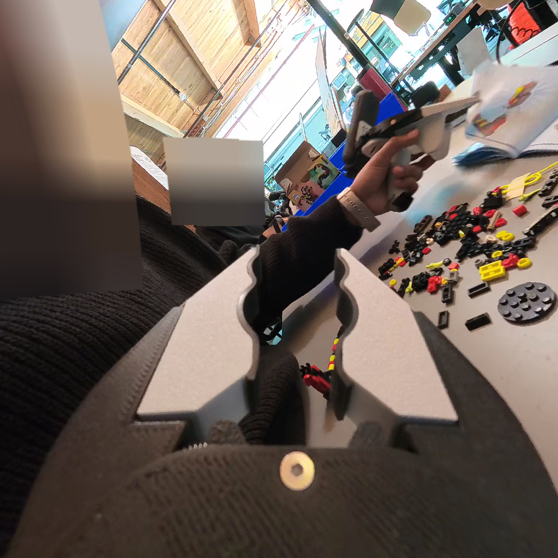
[INFO] farther from camera (the spot at (95, 365) vs the spot at (327, 373)): The spot at (327, 373).
[INFO] farther from camera (the spot at (366, 189) vs the spot at (44, 472)): The spot at (366, 189).
[INFO] farther from camera (the spot at (336, 145) vs the spot at (438, 172)): The spot at (336, 145).
[INFO] the spot at (547, 506) depth value: 46 mm.
[INFO] estimated 3D distance, the spot at (336, 145) to the spot at (547, 506): 1250 mm.
[INFO] range the spot at (95, 365) to the spot at (44, 472): 196 mm.
[INFO] Distance (the spot at (438, 172), the spot at (327, 373)): 383 mm.
